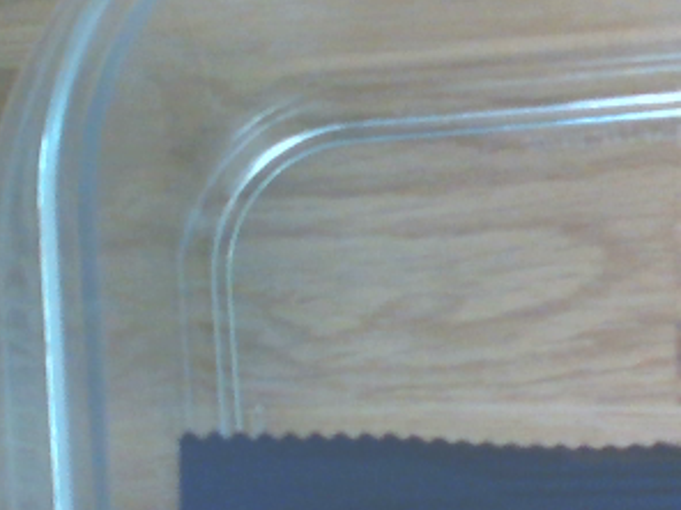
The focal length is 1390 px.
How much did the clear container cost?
I can't tell its price from a photo.

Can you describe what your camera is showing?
I see part of a clear, round-cornered container against a light wood-grain surface, with a dark blue item that has a zigzag edge at the bottom.

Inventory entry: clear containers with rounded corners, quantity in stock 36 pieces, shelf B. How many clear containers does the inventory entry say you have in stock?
36 pieces

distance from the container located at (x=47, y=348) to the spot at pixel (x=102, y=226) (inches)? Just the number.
0.8

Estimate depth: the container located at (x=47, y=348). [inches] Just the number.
8.4

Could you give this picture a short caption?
Clear container and dark blue zigzag-edged item

